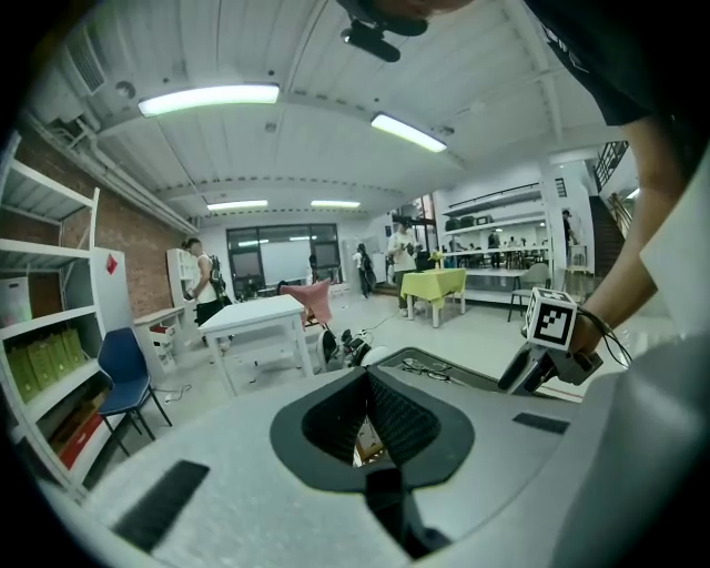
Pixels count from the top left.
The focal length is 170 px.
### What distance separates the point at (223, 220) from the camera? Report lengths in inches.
~139.1 inches

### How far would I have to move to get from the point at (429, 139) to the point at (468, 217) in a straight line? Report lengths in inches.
~63.7 inches

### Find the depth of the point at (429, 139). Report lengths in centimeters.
~163.2 centimeters

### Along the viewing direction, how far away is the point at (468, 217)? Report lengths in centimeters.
~264.4 centimeters

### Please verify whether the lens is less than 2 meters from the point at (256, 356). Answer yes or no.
yes

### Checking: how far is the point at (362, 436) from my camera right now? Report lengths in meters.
~0.230 meters

